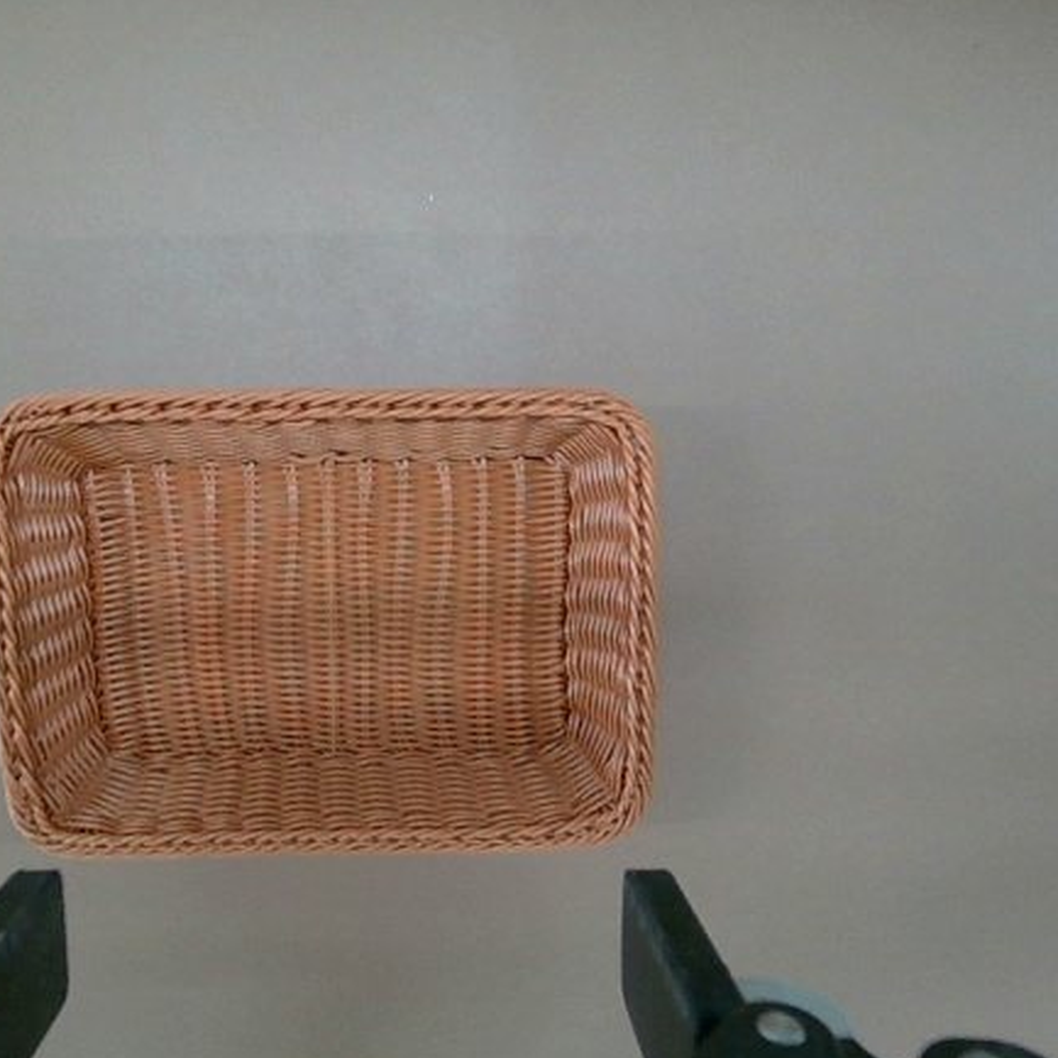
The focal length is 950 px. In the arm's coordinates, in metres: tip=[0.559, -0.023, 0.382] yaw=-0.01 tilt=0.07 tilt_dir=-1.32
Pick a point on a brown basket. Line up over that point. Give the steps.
Brown basket: at (326, 419)
Spot straight below the gripper: (375, 539)
Error right in the picture ≈ -0.022 m
Error up in the picture ≈ 0.070 m
Picture right, in the arm's axes = (cos(yaw), sin(yaw)) = (cos(-0.01), sin(-0.01)) = (1.000, -0.010)
Picture up, in the arm's axes = (-sin(yaw), cos(yaw)) = (0.010, 1.000)
Move = error right × picture right + error up × picture up = -0.022 × (1.000, -0.010) + 0.070 × (0.010, 1.000) = (-0.021, 0.070) m
Goal = tip + move = (0.559, -0.023) + (-0.021, 0.070) = (0.538, 0.047) m
Distance to move = √((-0.021)² + 0.070²) = 0.073 m
Already lined up (within 0.02 m)? 0.073 ≥ 0.02, so no
